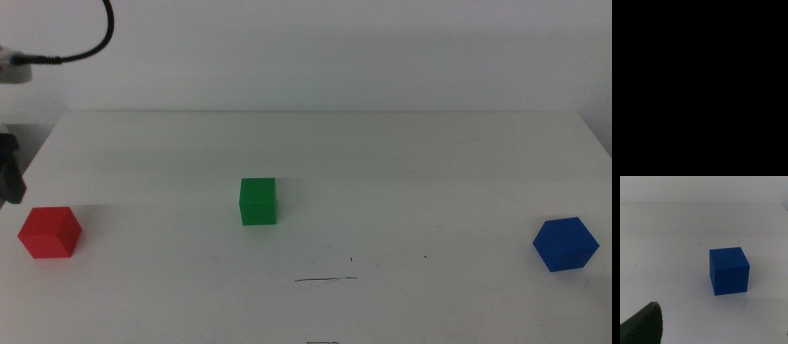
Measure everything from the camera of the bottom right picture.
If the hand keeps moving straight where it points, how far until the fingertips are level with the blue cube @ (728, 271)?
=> The blue cube @ (728, 271) is 16.4 centimeters ahead.
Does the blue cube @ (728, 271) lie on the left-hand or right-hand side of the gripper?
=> Right, no doubt.
